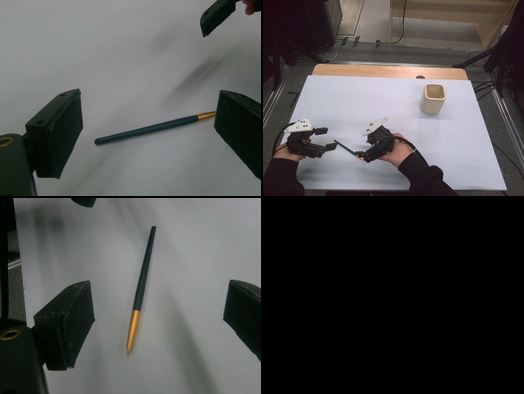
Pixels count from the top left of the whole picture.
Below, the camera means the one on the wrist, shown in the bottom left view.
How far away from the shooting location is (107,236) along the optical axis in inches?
8.65

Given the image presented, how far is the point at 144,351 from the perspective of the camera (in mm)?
153

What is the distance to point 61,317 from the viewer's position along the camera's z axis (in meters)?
0.070

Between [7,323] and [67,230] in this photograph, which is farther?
[7,323]

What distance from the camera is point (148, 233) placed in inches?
8.20

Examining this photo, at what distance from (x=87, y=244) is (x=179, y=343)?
158 millimetres

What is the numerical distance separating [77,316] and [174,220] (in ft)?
0.585

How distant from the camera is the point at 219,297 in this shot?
15.7cm

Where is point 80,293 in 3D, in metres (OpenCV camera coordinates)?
(-0.024, -0.001, 0.088)

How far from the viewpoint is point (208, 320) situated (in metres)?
0.151

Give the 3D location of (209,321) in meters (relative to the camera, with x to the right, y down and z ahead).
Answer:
(0.070, 0.023, 0.151)

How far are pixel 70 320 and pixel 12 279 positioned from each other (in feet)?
3.885

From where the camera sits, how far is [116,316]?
0.172 metres

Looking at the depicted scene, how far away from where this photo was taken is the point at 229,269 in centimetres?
16.7

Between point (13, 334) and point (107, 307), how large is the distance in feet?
0.357

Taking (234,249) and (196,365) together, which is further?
(234,249)
